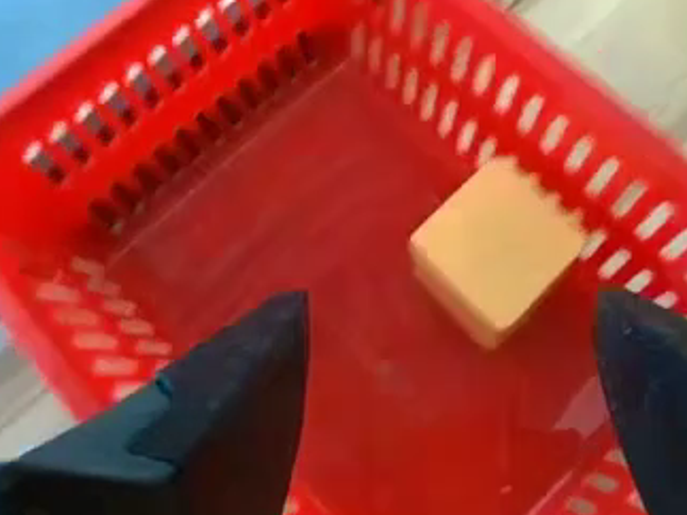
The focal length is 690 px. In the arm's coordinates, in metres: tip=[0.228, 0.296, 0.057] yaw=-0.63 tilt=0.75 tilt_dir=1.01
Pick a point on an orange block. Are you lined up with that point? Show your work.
Orange block: pixel (498, 250)
Going straight down, the gripper lands at: (457, 385)
Gap right in the picture: about 0.010 m
Gap up in the picture: about 0.024 m
Picture right, in the arm's axes = (cos(yaw), sin(yaw)) = (cos(-0.63), sin(-0.63)) = (0.808, -0.589)
Picture up, in the arm's axes = (-sin(yaw), cos(yaw)) = (0.589, 0.808)
Move = gap right * picture right + gap up * picture up = 0.010 * (0.808, -0.589) + 0.024 * (0.589, 0.808) = (0.022, 0.014) m
Target = tip + move = (0.228, 0.296) + (0.022, 0.014) = (0.250, 0.310) m
Length of the move = sqrt(0.022^2 + 0.014^2) = 0.026 m
Lined up (within 0.02 m)? 0.026 >= 0.02, so no
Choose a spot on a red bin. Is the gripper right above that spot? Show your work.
Red bin: pixel (141, 135)
Going straight down, the gripper lands at: (457, 385)
Gap right in the picture: about -0.077 m
Gap up in the picture: about 0.059 m
Picture right, in the arm's axes = (cos(yaw), sin(yaw)) = (cos(-0.63), sin(-0.63)) = (0.808, -0.589)
Picture up, in the arm's axes = (-sin(yaw), cos(yaw)) = (0.589, 0.808)
Move = gap right * picture right + gap up * picture up = -0.077 * (0.808, -0.589) + 0.059 * (0.589, 0.808) = (-0.027, 0.093) m
Target = tip + move = (0.228, 0.296) + (-0.027, 0.093) = (0.201, 0.389) m
Length of the move = sqrt((-0.027)^2 + 0.093^2) = 0.097 m
Lined up (within 0.02 m)? 0.097 >= 0.02, so no
